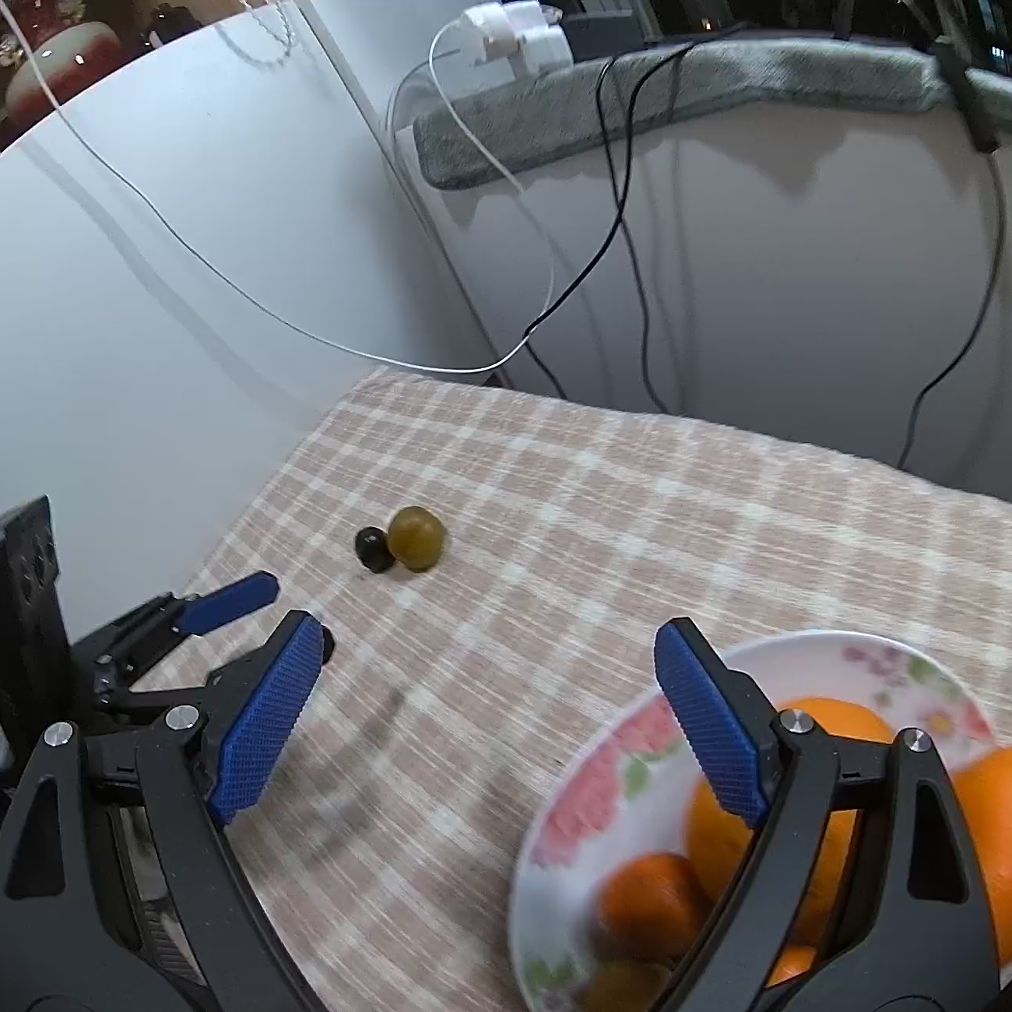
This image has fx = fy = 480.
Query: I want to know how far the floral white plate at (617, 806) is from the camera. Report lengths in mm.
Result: The estimated depth of the floral white plate at (617, 806) from the camera is 136 mm.
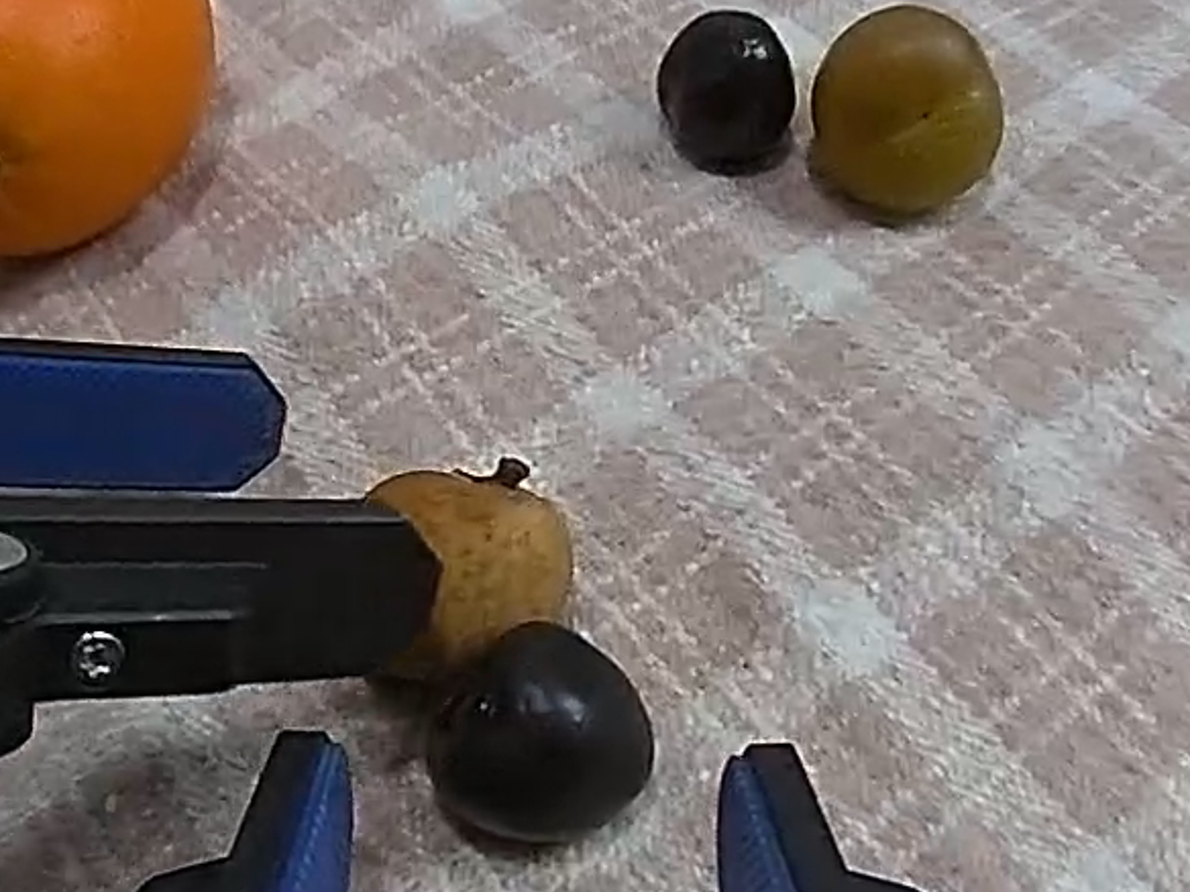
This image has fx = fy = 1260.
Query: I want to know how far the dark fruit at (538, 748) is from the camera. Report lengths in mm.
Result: The estimated depth of the dark fruit at (538, 748) from the camera is 136 mm.
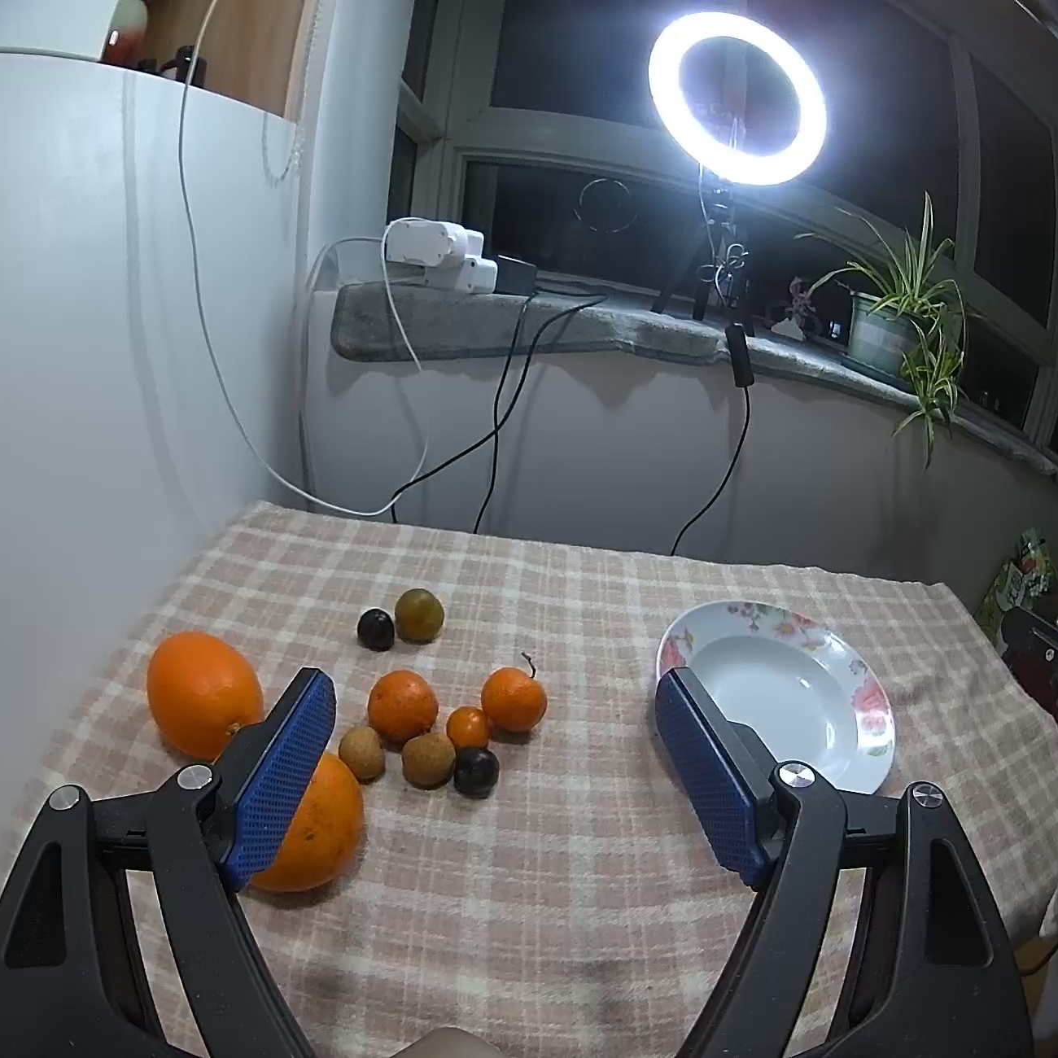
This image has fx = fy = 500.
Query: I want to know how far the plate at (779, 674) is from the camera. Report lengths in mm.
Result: The estimated depth of the plate at (779, 674) from the camera is 315 mm.
